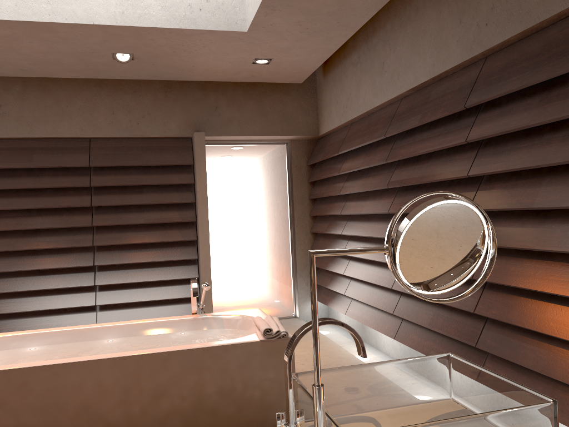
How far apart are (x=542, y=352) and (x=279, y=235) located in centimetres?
348

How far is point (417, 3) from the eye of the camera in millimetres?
3291

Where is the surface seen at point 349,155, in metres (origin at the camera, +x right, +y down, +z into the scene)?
(0.61, -0.53, 4.57)

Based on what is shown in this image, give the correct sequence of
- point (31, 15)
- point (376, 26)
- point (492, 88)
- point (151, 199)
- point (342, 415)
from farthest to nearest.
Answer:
point (151, 199)
point (376, 26)
point (31, 15)
point (492, 88)
point (342, 415)

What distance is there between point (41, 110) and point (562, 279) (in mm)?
4489

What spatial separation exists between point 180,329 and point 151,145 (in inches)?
90.0

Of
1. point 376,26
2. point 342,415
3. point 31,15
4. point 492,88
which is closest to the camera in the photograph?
point 342,415

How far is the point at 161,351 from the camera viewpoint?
251 centimetres

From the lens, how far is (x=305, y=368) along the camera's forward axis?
12.2ft

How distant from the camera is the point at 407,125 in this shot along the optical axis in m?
3.36

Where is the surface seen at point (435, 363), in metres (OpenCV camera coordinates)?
(0.37, 0.36, 1.20)

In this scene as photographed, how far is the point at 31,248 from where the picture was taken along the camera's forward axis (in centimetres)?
455

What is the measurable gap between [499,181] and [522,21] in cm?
79

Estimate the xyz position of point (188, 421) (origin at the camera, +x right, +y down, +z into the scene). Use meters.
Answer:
(-0.49, 1.07, 2.53)

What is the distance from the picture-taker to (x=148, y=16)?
134 inches

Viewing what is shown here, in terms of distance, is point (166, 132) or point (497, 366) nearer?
point (497, 366)

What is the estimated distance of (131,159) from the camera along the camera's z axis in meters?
4.81

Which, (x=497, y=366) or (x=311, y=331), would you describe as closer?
(x=497, y=366)

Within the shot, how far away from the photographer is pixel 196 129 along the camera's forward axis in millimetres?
5021

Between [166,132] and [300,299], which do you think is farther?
[300,299]

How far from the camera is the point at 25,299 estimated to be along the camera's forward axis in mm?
4579

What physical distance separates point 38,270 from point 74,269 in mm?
318

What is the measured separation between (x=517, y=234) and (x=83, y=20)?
2973mm
